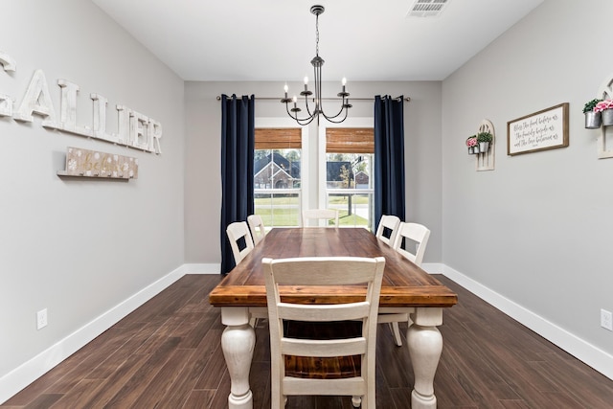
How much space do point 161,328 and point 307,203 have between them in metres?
2.45

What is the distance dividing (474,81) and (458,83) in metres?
0.41

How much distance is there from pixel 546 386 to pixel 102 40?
4071 millimetres

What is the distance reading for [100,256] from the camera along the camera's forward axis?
8.87ft

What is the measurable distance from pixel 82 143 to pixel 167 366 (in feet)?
5.78

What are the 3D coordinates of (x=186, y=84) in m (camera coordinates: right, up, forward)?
(-1.65, 1.65, 4.48)

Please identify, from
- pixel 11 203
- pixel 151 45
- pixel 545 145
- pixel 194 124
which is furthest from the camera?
pixel 194 124

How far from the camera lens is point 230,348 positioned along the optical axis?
1.41 metres

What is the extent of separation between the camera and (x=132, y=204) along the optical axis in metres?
3.21

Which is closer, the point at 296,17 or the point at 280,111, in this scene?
the point at 296,17

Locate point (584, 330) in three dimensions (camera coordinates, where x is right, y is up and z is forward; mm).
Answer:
(1933, -878, 2262)

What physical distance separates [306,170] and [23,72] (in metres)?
3.12

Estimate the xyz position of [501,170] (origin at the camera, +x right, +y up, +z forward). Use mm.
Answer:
(1936, 333, 3234)

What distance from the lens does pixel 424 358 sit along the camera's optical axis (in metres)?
1.42

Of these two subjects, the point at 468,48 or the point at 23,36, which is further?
the point at 468,48

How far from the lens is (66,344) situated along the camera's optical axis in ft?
7.54

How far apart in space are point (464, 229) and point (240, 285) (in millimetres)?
3394

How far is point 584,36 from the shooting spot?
224 cm

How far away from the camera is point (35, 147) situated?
2.06 m

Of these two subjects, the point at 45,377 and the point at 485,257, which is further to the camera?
the point at 485,257

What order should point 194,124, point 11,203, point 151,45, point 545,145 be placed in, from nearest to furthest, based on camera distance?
1. point 11,203
2. point 545,145
3. point 151,45
4. point 194,124

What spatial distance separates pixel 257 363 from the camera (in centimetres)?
219

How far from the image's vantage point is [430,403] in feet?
4.79
